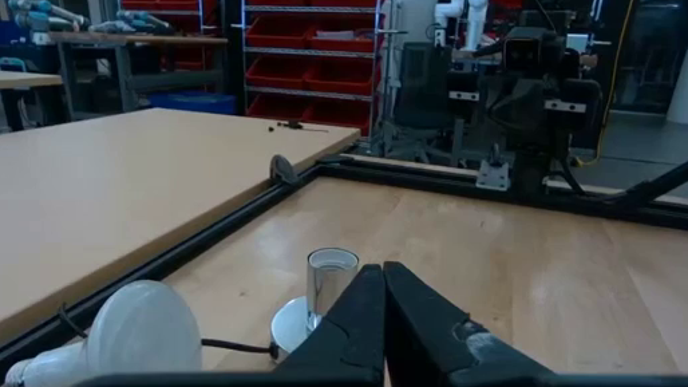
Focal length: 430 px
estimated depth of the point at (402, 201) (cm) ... 70.9
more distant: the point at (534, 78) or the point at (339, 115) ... point at (339, 115)
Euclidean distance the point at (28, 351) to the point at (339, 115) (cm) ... 358.6
